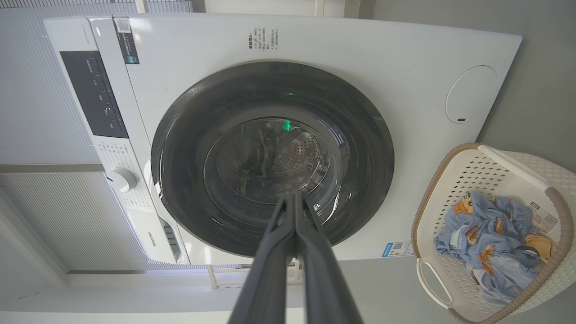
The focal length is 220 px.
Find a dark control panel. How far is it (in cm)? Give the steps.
Location: (95, 94)
Opposite edges: (79, 51), (109, 136)
Size in the image = √((109 - 79)² + (136 - 51)²) = 90 px
True size ≈ 14.4 cm
Depth = focal length · true size / size in the image = 220 · 14.4 / 90 = 35.2 cm
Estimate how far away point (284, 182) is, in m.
0.516
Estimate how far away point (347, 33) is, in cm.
32.6
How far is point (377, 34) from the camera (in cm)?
32.8
